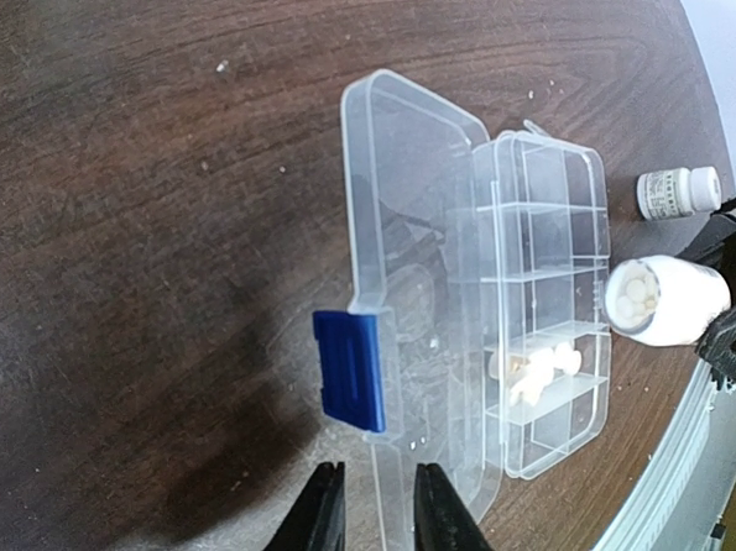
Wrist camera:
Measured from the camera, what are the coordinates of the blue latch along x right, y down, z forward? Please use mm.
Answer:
[-6, 14, 82]
